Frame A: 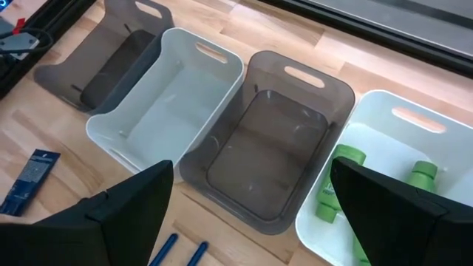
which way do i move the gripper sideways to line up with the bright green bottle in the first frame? right
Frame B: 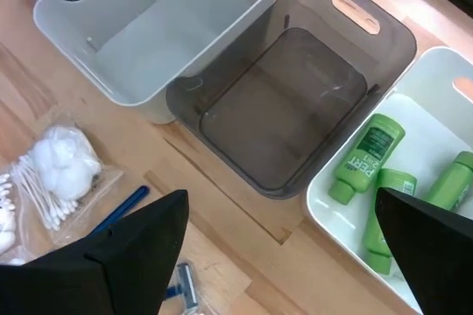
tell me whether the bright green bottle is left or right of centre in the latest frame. right
